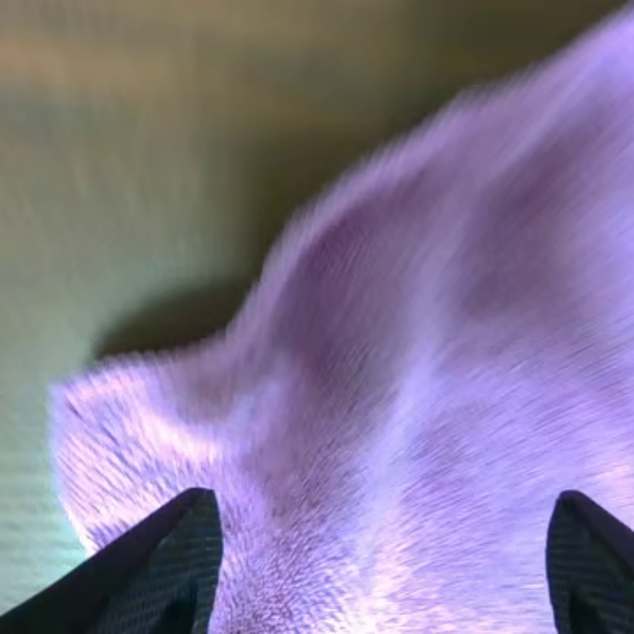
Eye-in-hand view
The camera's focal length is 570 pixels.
**The purple cloth located at <596, 302> sits on which side of the fingers, left or right?
A: left
B: right**
B

**Ignoring left-right and up-down, how far ahead of the fingers along the gripper's axis is the purple cloth located at <596, 302>?
A: 2.2 inches
B: 1.1 inches**
A

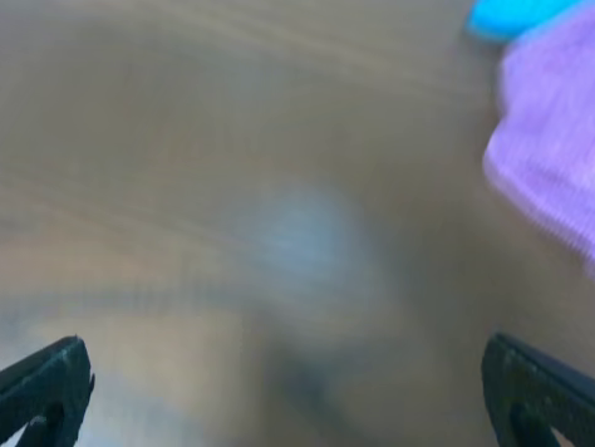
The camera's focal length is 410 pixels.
**The purple cloth located at <586, 152> sits on which side of the fingers, left or right?
A: right
B: left**
A

**Ignoring left-right and up-down, how far ahead of the fingers along the gripper's axis is the purple cloth located at <586, 152>?
A: 4.5 inches
B: 3.1 inches
C: 6.6 inches
D: 9.7 inches**
C

